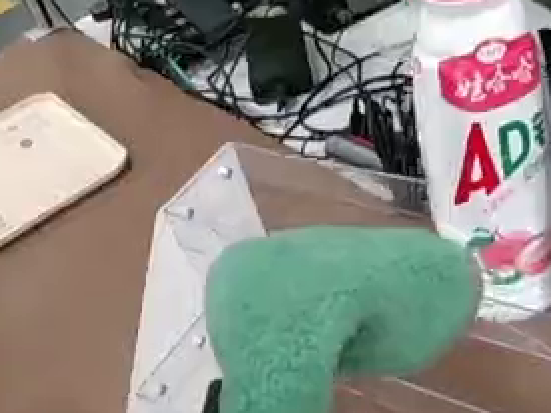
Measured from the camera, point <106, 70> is 119.8 centimetres away.
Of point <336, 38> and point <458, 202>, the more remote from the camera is point <336, 38>.
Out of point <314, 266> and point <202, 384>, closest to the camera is point <314, 266>.
